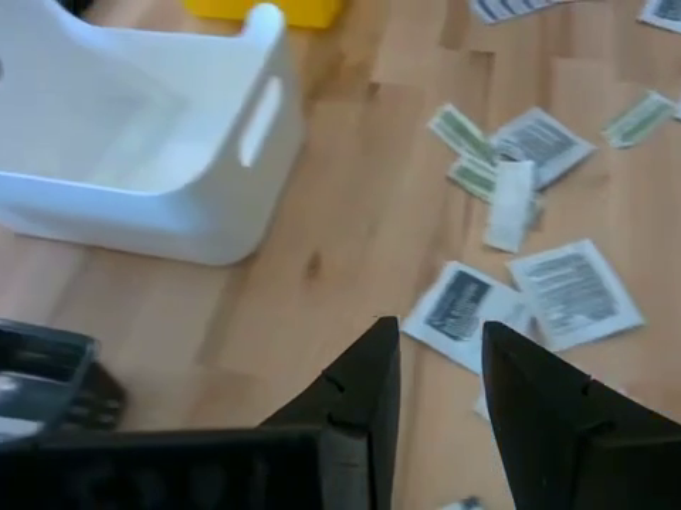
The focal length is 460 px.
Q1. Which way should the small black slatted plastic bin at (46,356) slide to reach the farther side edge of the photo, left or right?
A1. right

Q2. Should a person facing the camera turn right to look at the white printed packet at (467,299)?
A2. no

